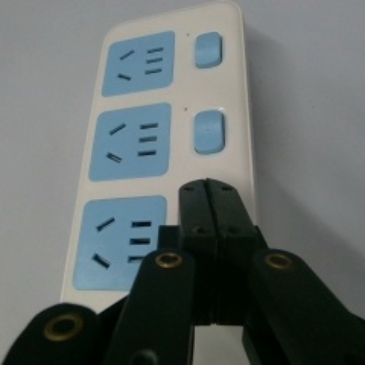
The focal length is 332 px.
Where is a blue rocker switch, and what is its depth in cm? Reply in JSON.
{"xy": [208, 131], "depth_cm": 12.6}
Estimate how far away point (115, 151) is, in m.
0.14
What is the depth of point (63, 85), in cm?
20.6
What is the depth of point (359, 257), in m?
0.12
